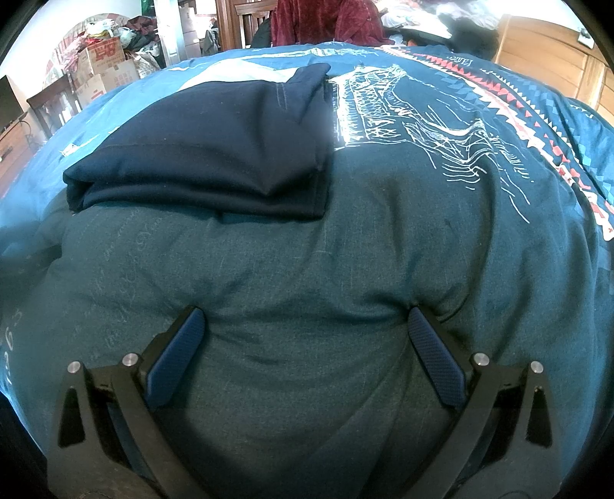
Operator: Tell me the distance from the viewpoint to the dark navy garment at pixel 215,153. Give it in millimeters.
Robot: 137 millimeters
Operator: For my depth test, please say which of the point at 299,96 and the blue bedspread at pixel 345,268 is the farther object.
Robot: the point at 299,96
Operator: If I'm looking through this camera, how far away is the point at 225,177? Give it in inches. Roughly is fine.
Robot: 5 inches
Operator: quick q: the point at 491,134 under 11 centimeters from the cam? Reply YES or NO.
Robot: NO
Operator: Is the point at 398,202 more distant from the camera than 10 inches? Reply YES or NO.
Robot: NO
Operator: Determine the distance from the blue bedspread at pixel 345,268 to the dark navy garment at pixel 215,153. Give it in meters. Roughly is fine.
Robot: 0.11 meters
